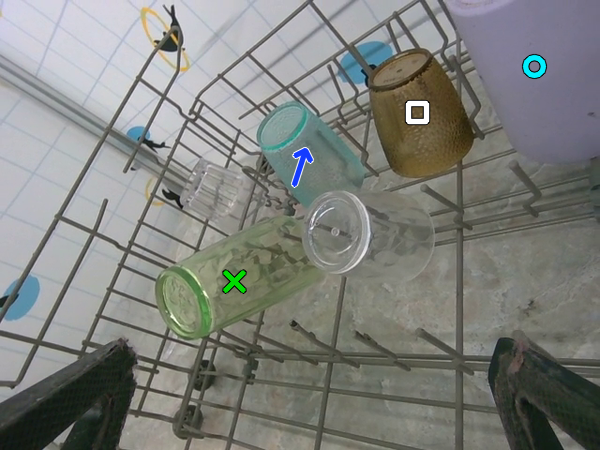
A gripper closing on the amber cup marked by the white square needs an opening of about 2.6 in.
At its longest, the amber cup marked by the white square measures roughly 3.9 in.
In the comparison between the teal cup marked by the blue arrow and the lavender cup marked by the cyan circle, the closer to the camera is the lavender cup.
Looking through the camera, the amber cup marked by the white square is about 11.0 in away.
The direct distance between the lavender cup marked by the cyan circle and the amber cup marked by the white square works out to 3.5 in.
